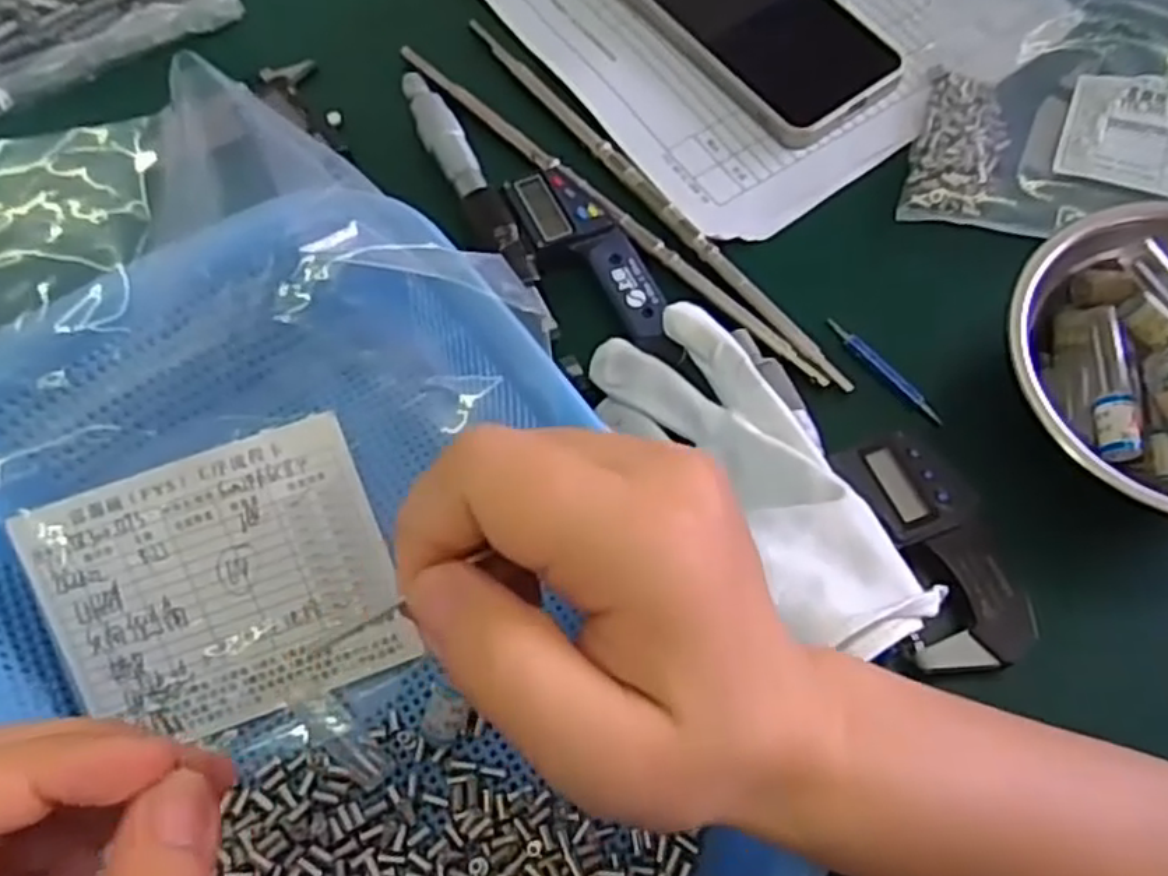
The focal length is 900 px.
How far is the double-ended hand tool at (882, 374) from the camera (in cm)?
36.0
